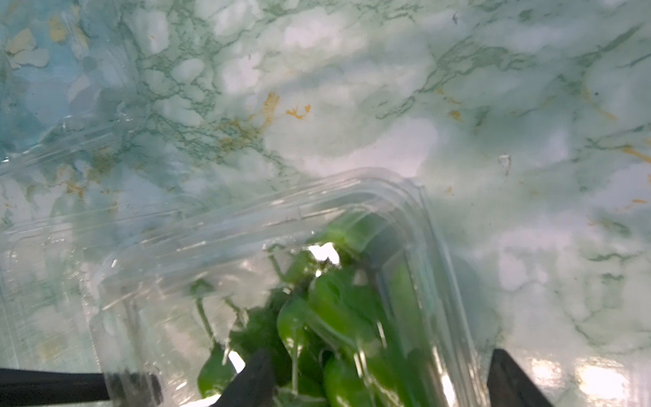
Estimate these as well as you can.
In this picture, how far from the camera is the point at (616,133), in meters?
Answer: ~0.103 m.
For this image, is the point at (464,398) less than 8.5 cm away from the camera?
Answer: No.
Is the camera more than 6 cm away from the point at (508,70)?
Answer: Yes.
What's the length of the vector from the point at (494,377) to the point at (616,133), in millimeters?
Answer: ~84 mm.
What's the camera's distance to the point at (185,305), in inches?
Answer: ~8.3 in.
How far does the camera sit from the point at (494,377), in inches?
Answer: ~3.4 in.
